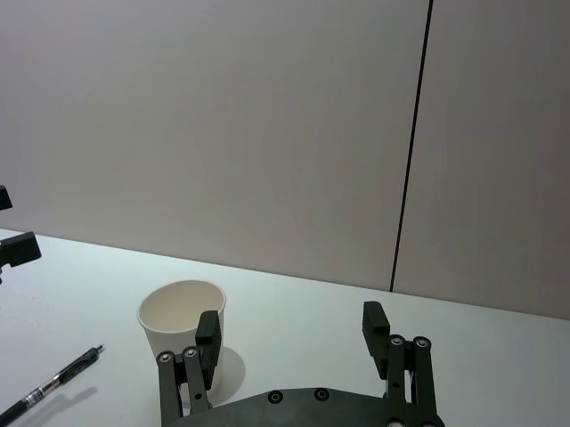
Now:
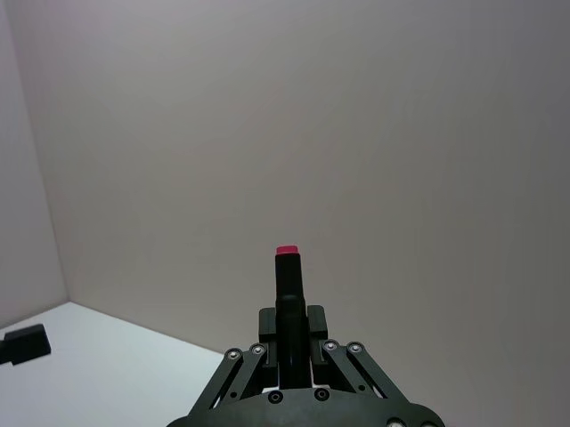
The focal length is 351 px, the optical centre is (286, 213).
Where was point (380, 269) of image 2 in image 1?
[268, 179]
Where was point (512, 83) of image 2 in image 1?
[358, 33]
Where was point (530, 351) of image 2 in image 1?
[369, 231]
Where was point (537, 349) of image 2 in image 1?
[373, 228]
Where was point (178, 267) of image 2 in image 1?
[88, 191]
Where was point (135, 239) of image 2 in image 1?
[38, 167]
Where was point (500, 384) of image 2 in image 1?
[351, 257]
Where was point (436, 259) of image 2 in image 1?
[308, 169]
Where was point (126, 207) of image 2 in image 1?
[24, 134]
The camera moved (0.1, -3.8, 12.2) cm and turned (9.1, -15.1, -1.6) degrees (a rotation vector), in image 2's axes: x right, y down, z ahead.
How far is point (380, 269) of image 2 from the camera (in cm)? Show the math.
In image 1: (268, 179)
Lens distortion: small
With the camera's turn undone = (268, 179) rotated by (-9.1, 15.1, 1.6) degrees = (362, 236)
Parallax in y = 236 - 269 = -33 px
Pixels from centre = 236 - 213 = 23 px
Depth = (focal length * move down - pixels from centre * move ahead) / parallax = (351 * (-3.8) - 23 * 12.2) / (-33) = (-1333.8 - 280.6) / (-33) = -1614.4 / (-33) = 48.9 cm
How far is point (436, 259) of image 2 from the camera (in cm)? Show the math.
In image 1: (308, 169)
Lens distortion: small
With the camera's turn undone = (308, 169) rotated by (-9.1, 15.1, 1.6) degrees = (405, 226)
Parallax in y = 226 - 259 = -33 px
Pixels from centre = 226 - 213 = 13 px
Depth = (focal length * move down - pixels from centre * move ahead) / parallax = (351 * (-3.8) - 13 * 12.2) / (-33) = (-1333.8 - 158.6) / (-33) = -1492.4 / (-33) = 45.2 cm
